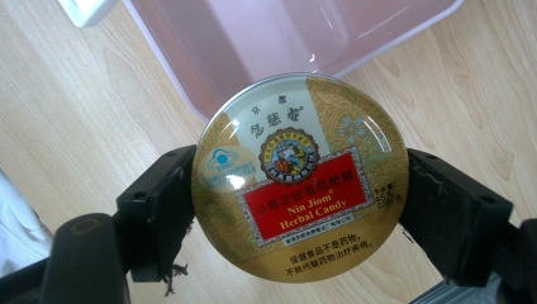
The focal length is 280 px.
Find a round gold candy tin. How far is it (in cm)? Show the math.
Position in the image: (300, 175)
Edge pixels: (193, 177), (408, 177)
Size in pixels = 408 − 193 = 215 px
Actual size ≈ 6.5 cm
Depth = focal length × actual size / size in pixels = 280 × 6.5 / 215 = 8.5 cm
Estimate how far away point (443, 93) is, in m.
0.277
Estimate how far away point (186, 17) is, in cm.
23.3
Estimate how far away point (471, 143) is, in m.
0.289
